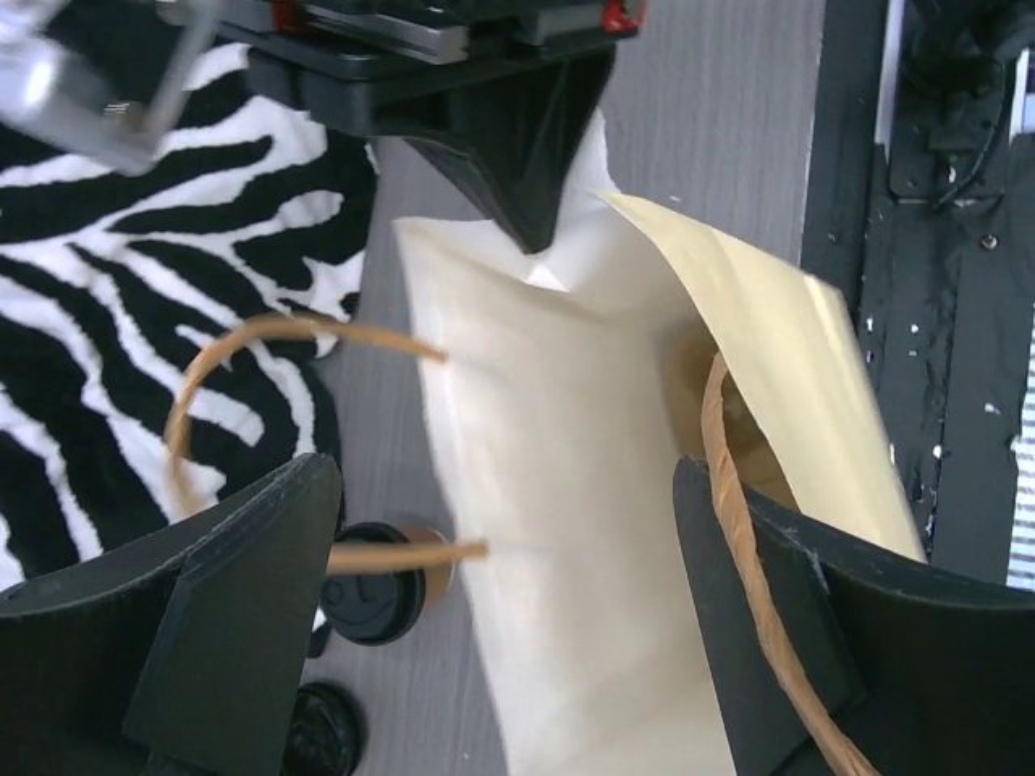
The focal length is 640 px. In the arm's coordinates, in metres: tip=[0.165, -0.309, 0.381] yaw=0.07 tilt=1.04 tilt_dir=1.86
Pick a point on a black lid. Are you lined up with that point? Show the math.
Black lid: at (372, 610)
Spot straight below the gripper: (671, 468)
Gap right in the image ≈ -0.200 m
Gap up in the image ≈ -0.100 m
Image right, in the arm's axes = (cos(yaw), sin(yaw)) = (cos(0.07), sin(0.07)) = (0.998, 0.070)
Image up, in the arm's axes = (-sin(yaw), cos(yaw)) = (-0.070, 0.998)
Move = gap right · image right + gap up · image up = -0.200 · (0.998, 0.070) + (-0.100) · (-0.070, 0.998) = (-0.193, -0.114) m
Target = tip + move = (0.165, -0.309) + (-0.193, -0.114) = (-0.028, -0.423) m
Length of the move = √((-0.193)² + (-0.114)²) = 0.224 m
Lined up (within 0.02 m)? 0.224 ≥ 0.02, so no
